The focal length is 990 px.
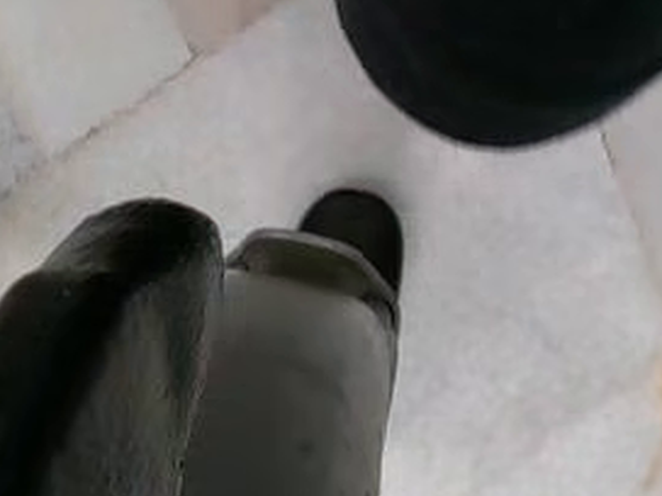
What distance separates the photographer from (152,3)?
2.019ft

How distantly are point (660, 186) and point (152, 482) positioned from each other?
58.7 cm

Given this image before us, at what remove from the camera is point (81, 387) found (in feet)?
0.226

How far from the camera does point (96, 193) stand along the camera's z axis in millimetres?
638

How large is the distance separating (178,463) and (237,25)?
546 millimetres

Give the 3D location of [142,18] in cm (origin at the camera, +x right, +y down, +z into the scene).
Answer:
(-12.1, -14.7, 61.7)

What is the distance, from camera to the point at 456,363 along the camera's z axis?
647mm

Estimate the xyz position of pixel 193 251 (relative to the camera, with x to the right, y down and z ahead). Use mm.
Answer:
(-14, 0, 97)

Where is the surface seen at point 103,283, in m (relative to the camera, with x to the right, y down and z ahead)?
(-0.018, 0.002, 0.079)

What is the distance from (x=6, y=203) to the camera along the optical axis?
641mm

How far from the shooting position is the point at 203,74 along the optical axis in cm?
62.1

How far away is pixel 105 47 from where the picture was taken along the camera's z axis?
62.2 centimetres

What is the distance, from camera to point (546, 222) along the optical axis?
0.629 m

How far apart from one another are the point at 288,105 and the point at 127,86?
103 millimetres

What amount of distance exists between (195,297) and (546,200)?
55.1 cm

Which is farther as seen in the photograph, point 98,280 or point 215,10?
point 215,10

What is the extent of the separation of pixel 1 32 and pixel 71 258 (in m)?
0.589

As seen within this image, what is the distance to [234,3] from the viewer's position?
613 mm
